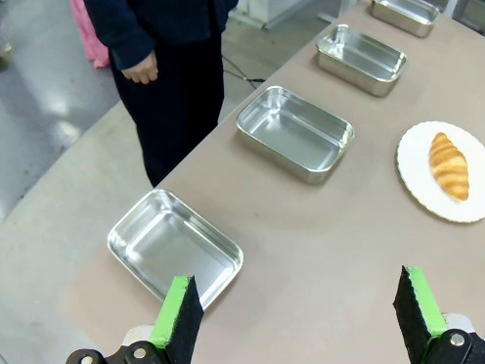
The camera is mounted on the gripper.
Judging by the image, how wide do you think the tray at pixel (163, 241) is? I need it in millimetres. 129
Say how far the bread at pixel (448, 162) is from the tray at pixel (163, 241). I need it in millimetres. 511
The white plate or the tray at pixel (163, 241), which one's closer? tray
